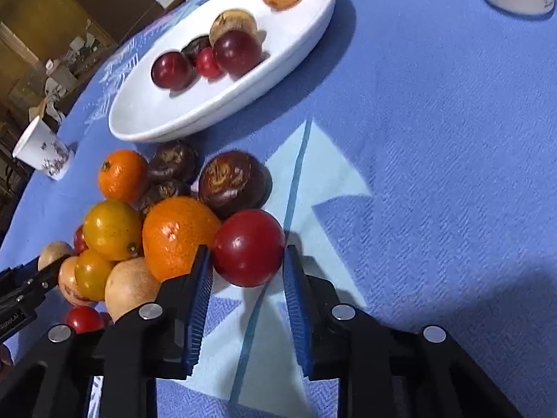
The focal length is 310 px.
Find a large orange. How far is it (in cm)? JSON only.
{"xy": [178, 224], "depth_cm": 13.8}
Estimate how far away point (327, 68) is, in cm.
20.4
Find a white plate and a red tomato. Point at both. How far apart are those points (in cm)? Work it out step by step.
White plate: at (145, 114), depth: about 29.5 cm
Red tomato: at (250, 240), depth: about 12.0 cm
Gap across the image: about 13.7 cm
Depth gap = 29.5 - 12.0 = 17.5 cm
Total distance = sqrt(gap across the image^2 + depth gap^2) = sqrt(13.7^2 + 17.5^2) = 22.2 cm
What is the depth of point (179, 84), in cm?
27.5
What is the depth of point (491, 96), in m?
0.121
